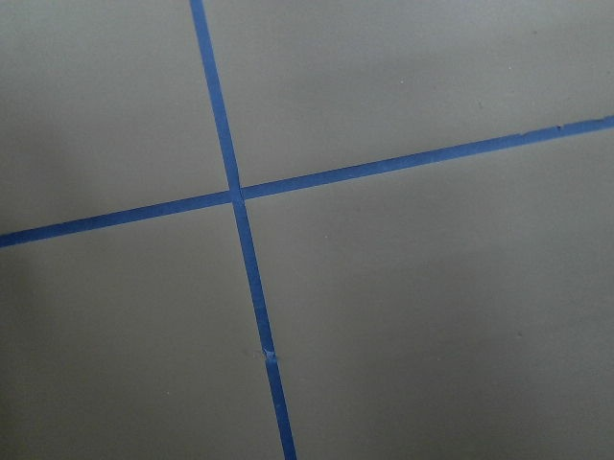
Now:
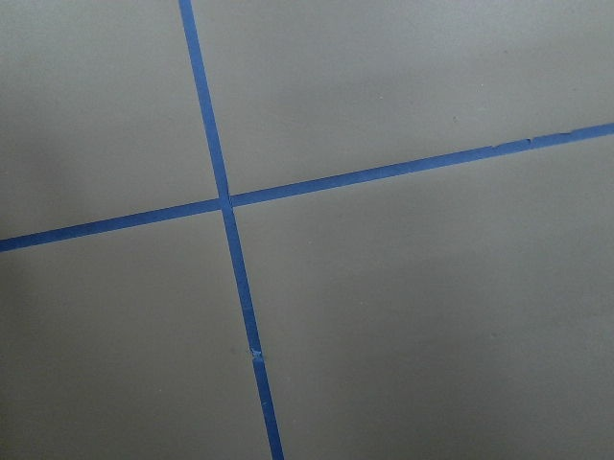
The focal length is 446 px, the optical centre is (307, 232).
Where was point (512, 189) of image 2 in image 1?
[541, 180]
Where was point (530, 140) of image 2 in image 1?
[560, 127]
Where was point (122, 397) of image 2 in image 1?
[129, 399]
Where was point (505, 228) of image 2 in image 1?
[532, 221]
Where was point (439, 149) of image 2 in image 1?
[464, 138]
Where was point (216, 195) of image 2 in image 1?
[226, 188]
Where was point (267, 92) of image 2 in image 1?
[280, 77]
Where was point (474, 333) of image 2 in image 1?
[499, 332]
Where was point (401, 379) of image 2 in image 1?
[421, 381]
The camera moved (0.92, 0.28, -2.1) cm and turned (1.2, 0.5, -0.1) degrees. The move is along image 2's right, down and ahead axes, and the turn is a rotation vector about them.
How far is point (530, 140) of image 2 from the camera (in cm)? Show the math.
Same point in image 1: (560, 127)
Lens distortion: small
With the camera's turn undone = (560, 127) rotated by (-1.2, -0.5, 0.1) degrees = (554, 138)
Parallax in x = 554 − 530 = 24 px
Pixels from centre = 554 − 307 = 247 px
Depth = (focal length × move right − pixels from centre × move ahead) ÷ parallax = (446 × 0.92 − 247 × (-2.1)) ÷ 24 = (410.32 − (-518.7)) ÷ 24 = 929.02 ÷ 24 = 38.7 cm
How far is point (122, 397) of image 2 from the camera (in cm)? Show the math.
Same point in image 1: (129, 399)
Lens distortion: small
With the camera's turn undone = (129, 399) rotated by (-1.2, -0.5, 0.1) degrees = (123, 410)
Parallax in y = 410 − 397 = 13 px
Pixels from centre = 410 − 232 = 178 px
Depth = (focal length × move down − pixels from centre × move ahead) ÷ parallax = (446 × 0.28 − 178 × (-2.1)) ÷ 13 = (124.88 − (-373.8)) ÷ 13 = 498.68 ÷ 13 = 38.4 cm
